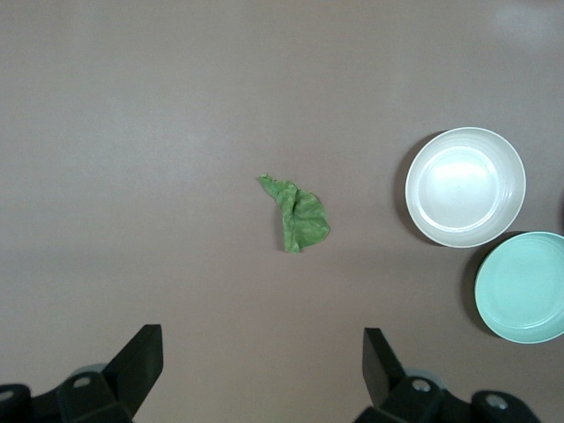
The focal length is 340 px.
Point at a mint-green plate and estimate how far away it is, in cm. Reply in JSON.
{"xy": [523, 287], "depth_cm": 59.8}
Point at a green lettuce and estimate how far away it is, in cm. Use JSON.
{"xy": [300, 216], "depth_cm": 57.6}
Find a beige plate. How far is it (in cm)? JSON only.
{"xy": [465, 186], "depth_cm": 57.5}
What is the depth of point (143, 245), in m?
0.59
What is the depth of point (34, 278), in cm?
60.1
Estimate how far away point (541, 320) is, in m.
0.60
